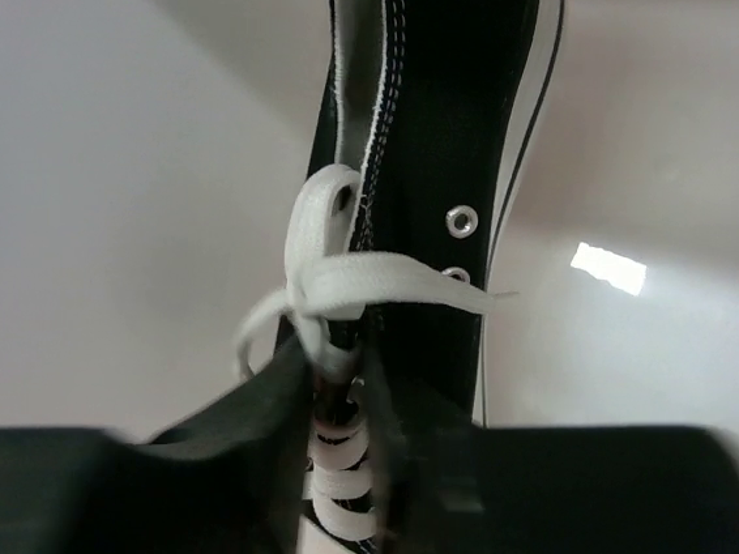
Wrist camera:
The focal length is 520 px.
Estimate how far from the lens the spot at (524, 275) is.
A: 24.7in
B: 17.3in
B
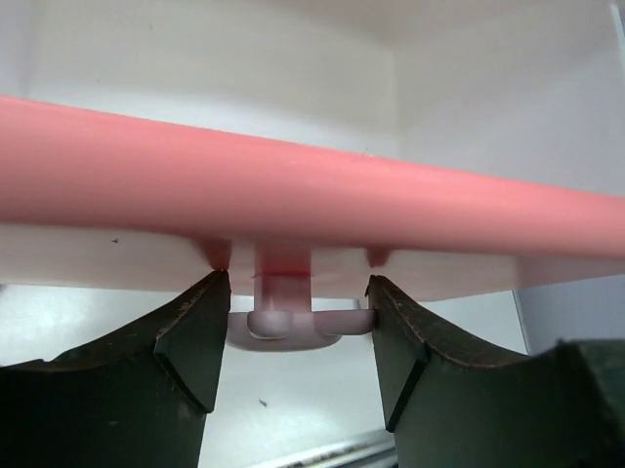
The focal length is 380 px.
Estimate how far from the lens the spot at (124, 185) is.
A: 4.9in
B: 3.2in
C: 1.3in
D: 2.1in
B
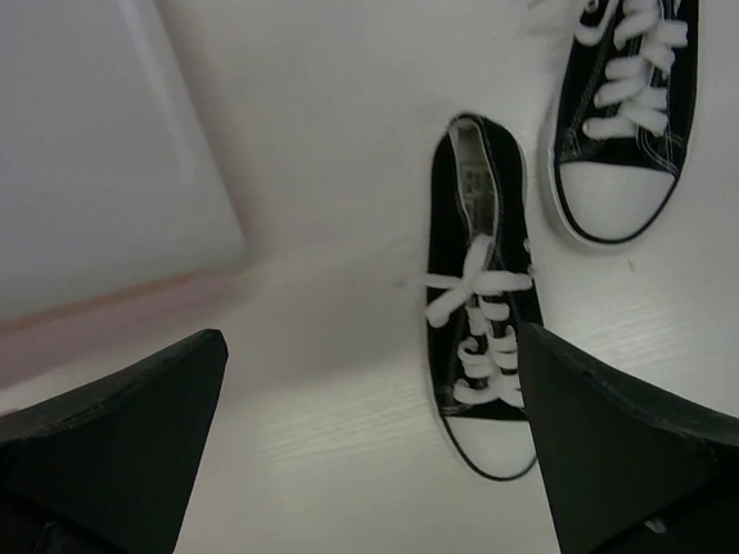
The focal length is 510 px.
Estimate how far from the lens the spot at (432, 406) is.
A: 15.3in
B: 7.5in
A
